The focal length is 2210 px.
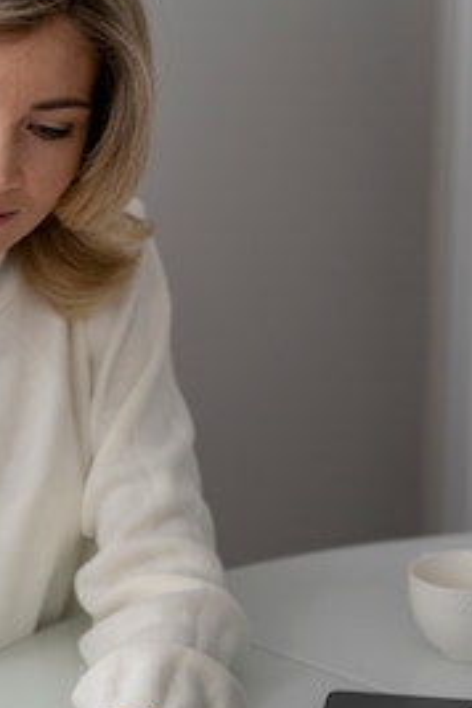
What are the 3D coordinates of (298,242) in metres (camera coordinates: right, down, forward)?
(0.07, -0.13, 2.68)

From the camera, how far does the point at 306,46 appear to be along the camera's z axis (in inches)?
103

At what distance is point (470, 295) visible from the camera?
9.21ft

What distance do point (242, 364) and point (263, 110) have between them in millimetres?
306

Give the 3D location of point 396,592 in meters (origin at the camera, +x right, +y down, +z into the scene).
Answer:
(0.13, 0.20, 1.86)

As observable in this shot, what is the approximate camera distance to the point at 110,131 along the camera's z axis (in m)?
1.62

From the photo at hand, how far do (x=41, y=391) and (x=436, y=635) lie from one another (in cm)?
36

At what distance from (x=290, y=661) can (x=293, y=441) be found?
41.0 inches

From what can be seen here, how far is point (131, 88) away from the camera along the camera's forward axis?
161cm

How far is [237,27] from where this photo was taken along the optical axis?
8.27 feet

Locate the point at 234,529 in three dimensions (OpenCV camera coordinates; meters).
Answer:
(0.00, 0.21, 2.70)

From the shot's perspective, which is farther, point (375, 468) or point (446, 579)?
point (375, 468)

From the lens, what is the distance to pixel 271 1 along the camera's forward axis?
2.55 meters

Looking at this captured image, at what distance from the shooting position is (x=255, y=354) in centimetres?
267

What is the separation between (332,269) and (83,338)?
39.9 inches

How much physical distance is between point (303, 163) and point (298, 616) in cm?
95

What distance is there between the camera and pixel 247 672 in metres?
1.69

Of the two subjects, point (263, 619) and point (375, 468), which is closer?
point (263, 619)

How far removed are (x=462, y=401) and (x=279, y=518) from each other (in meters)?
0.29

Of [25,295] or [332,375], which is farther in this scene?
[332,375]

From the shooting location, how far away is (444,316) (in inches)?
112
